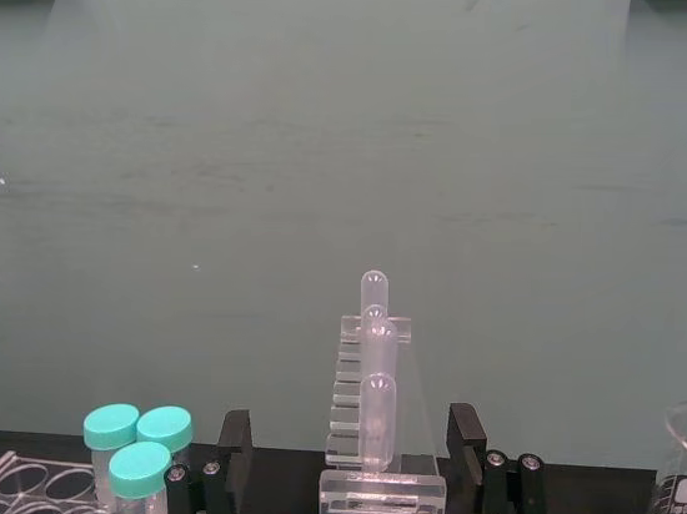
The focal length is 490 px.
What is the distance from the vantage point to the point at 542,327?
0.81 metres

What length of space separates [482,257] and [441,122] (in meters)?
0.22

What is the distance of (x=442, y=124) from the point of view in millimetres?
715

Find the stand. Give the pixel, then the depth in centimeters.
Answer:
(382,489), 17.7 centimeters

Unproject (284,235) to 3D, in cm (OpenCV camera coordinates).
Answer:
(-9.5, -3.5, 78.6)

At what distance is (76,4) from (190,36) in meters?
0.17

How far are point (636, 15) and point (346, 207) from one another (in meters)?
0.47

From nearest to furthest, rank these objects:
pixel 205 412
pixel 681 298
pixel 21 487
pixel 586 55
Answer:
pixel 21 487 → pixel 586 55 → pixel 681 298 → pixel 205 412

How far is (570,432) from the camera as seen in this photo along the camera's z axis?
2.873 ft

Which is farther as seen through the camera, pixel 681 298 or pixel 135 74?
pixel 681 298

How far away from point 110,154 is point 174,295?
0.25 m

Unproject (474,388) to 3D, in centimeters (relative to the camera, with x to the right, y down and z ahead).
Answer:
(22.6, 22.9, 86.0)

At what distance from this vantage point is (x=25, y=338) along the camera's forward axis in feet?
2.84

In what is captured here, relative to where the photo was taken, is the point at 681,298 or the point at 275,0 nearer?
the point at 275,0

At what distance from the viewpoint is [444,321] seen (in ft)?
2.68

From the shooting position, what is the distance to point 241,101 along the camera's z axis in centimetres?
72.4

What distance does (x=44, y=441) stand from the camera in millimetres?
476

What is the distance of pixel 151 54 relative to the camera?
712 millimetres
